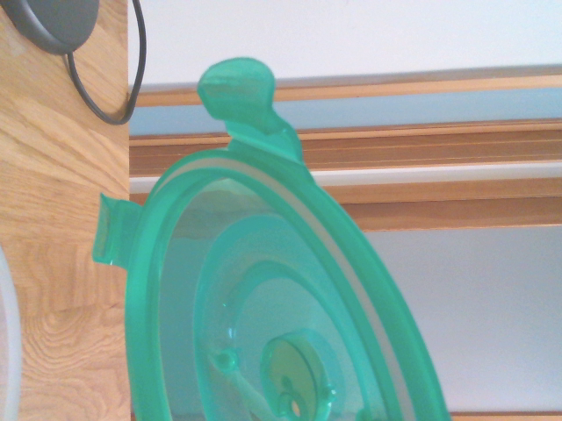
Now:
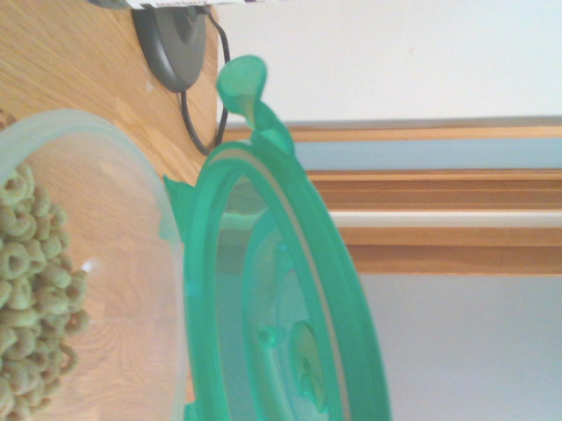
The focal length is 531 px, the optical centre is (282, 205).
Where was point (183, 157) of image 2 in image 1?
[78, 127]
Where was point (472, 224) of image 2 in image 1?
[437, 178]
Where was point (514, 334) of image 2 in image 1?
[478, 286]
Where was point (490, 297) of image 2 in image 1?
[455, 251]
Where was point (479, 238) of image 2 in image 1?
[445, 192]
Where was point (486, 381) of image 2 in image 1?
[452, 333]
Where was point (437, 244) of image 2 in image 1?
[403, 200]
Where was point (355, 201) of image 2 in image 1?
[318, 159]
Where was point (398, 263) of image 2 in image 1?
[364, 221]
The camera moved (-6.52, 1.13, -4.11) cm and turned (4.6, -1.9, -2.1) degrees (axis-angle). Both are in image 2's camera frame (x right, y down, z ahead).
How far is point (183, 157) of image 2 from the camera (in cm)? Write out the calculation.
In image 1: (78, 127)
Lens distortion: small
Corrected for the turn = (78, 127) rotated by (-4.6, 1.9, 2.1) degrees = (102, 164)
Parallax in x = 102 - 183 = -81 px
Pixels from centre = 102 - 282 = -180 px
Depth = (focal length * move right - pixels from centre * move ahead) / parallax = (531 * (-6.52) - (-180) * (-4.11)) / (-81) = (-3462.12 - 739.8) / (-81) = -4201.92 / (-81) = 51.9 cm
